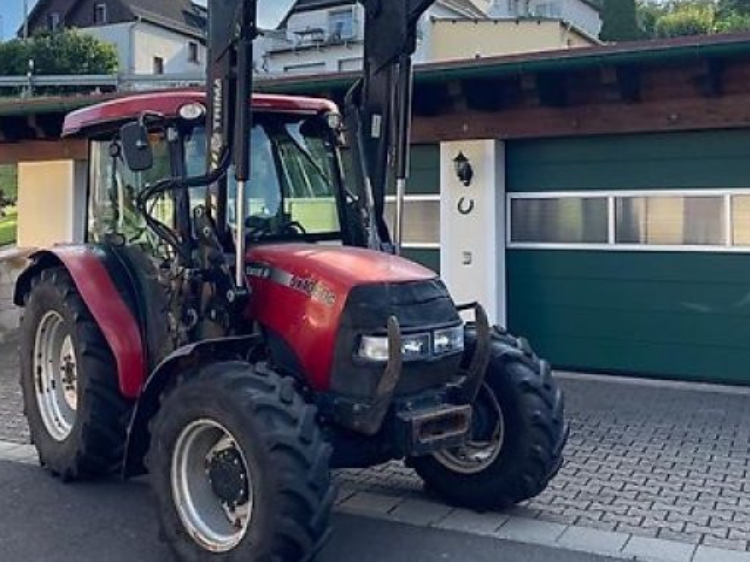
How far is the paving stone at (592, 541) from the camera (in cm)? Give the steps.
Edge pixels: (557, 525), (628, 537)
Physical span ≈ 35.7 cm
Span in pixels = √((628 - 557)² + (537 - 525)²) = 72 px
Focal length ≈ 910 px
Depth = focal length × physical span / span in pixels = 910 × 35.7 / 72 = 451.2 cm
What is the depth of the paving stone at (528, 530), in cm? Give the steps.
Edge pixels: (499, 527), (563, 536)
Physical span ≈ 33.1 cm
Span in pixels = √((563 - 499)² + (536 - 527)²) = 65 px
Depth = focal length × physical span / span in pixels = 910 × 33.1 / 65 = 463.4 cm
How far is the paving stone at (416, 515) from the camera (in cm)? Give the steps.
Edge pixels: (389, 510), (450, 515)
Physical span ≈ 33.3 cm
Span in pixels = √((450 - 389)² + (515 - 510)²) = 61 px
Depth = focal length × physical span / span in pixels = 910 × 33.3 / 61 = 496.8 cm
